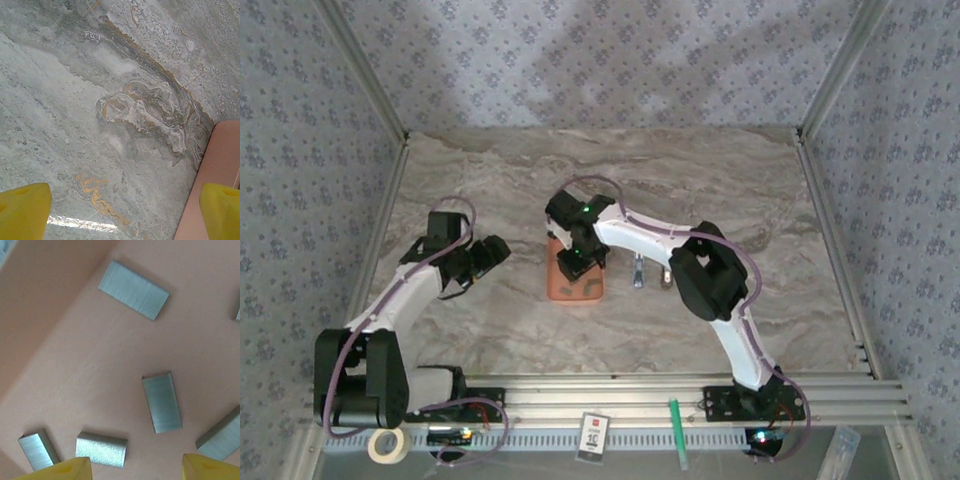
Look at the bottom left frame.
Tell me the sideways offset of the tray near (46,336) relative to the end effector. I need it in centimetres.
left by 4.0 centimetres

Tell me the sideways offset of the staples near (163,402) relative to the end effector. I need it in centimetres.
right by 1.2 centimetres

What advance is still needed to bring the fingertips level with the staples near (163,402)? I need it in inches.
0.9 inches

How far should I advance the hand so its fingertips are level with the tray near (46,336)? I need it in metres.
0.037 metres

